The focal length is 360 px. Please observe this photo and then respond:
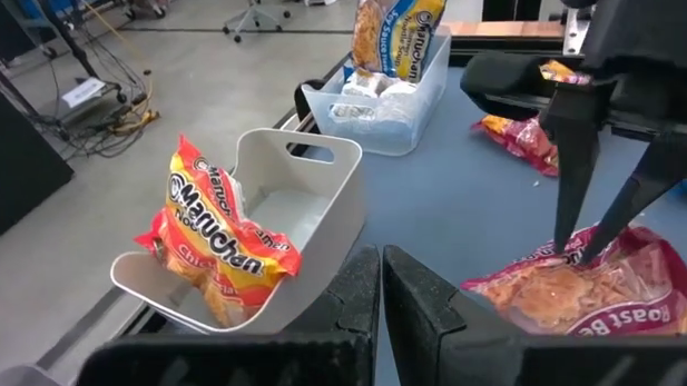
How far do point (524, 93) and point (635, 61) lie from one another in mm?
70

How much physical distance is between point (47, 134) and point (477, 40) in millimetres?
3057

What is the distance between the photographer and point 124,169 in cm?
211.2

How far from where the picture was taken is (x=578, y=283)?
213 millimetres

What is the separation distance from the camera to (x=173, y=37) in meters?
3.837

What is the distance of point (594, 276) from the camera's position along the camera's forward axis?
0.213 m

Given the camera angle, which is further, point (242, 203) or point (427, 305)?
point (242, 203)

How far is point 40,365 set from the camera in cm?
126.0

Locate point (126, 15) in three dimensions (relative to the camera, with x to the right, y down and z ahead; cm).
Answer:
(-261.5, -214.5, 434.7)

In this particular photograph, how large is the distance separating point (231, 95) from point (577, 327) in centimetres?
269.7

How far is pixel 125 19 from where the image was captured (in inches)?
171.03

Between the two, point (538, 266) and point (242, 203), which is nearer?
point (538, 266)

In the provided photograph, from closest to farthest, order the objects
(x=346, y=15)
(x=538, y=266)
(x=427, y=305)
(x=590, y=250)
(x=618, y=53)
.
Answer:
(x=427, y=305), (x=618, y=53), (x=590, y=250), (x=538, y=266), (x=346, y=15)

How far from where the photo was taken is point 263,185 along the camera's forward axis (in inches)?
15.80

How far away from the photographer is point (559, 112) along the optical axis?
189mm

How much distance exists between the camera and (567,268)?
8.68 inches

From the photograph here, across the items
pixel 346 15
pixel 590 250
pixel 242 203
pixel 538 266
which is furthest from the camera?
pixel 346 15

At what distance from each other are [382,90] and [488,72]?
281 mm

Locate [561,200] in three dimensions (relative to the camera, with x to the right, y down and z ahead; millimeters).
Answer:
(123, 4, 200)

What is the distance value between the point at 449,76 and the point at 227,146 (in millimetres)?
1770

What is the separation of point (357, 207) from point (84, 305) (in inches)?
61.93

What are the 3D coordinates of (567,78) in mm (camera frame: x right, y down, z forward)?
(240, -123, 382)

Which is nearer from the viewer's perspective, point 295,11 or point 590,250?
point 590,250
